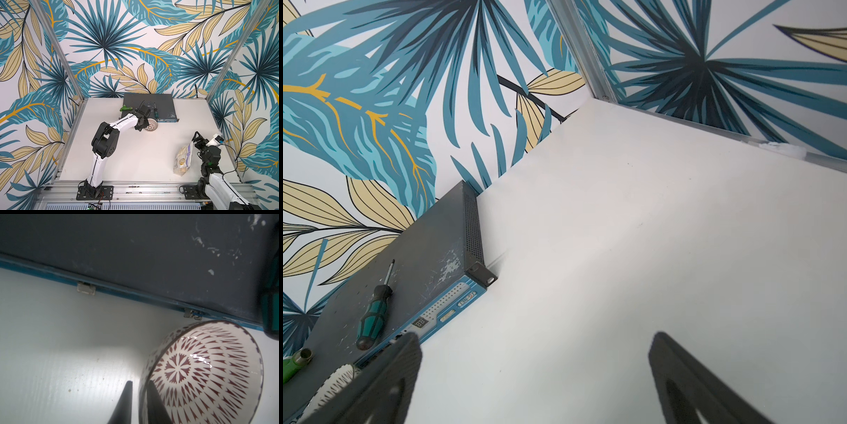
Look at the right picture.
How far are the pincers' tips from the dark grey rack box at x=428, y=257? 0.35 m
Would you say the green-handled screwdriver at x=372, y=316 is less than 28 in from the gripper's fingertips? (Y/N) Y
